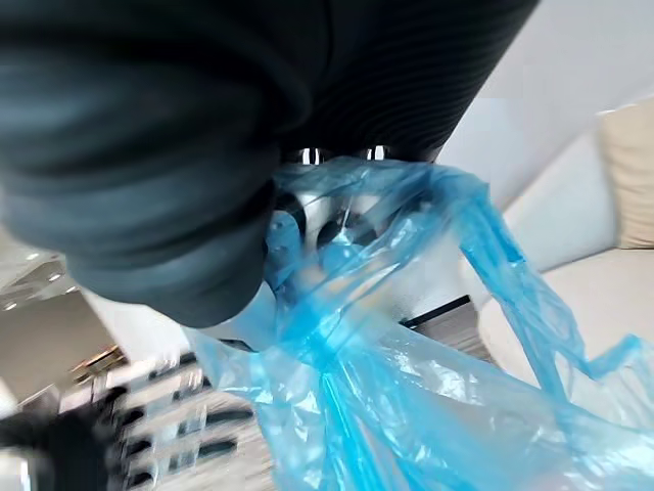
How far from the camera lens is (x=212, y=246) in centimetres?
6.1

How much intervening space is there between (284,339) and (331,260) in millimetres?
31

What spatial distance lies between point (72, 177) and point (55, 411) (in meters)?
0.209

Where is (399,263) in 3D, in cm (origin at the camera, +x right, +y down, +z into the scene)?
(2.8, 0.2, 10.5)

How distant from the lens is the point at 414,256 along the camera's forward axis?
0.105 m

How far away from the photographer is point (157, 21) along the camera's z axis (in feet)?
0.119

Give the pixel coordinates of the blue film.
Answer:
(410, 398)

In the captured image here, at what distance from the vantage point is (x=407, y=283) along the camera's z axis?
0.357 ft

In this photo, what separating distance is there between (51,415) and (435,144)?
245 mm

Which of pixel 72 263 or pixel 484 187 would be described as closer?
pixel 72 263

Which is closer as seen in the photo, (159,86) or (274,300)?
(159,86)

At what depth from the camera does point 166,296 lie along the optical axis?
6.6cm

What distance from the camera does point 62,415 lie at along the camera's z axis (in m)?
0.184

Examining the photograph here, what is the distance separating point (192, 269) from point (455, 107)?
6.8cm

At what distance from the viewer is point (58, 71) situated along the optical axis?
3.6 centimetres

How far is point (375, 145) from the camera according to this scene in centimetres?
8.6

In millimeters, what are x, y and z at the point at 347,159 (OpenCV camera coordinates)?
(9, -30, 94)
